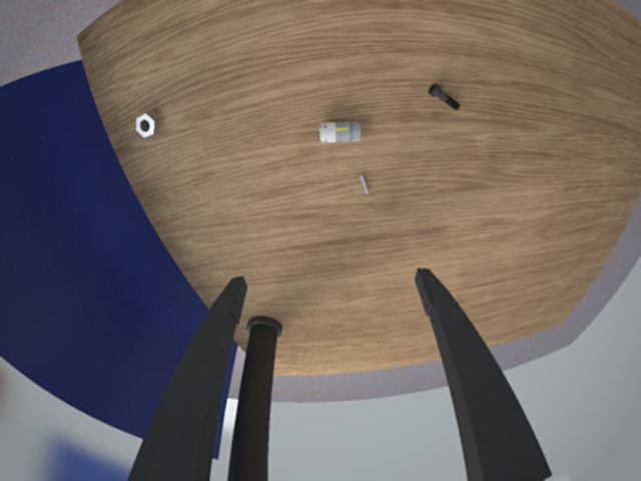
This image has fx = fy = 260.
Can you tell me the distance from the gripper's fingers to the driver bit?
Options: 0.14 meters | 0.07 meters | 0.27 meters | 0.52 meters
0.27 meters
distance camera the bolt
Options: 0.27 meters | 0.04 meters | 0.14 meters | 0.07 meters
0.27 meters
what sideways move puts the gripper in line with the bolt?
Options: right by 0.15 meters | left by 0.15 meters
right by 0.15 meters
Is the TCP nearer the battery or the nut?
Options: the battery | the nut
the battery
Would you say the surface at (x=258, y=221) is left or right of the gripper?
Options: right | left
left
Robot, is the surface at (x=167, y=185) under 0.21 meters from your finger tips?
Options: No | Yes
No
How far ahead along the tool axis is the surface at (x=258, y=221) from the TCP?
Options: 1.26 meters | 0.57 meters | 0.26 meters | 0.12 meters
0.26 meters
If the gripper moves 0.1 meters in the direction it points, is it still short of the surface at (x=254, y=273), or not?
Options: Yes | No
Yes
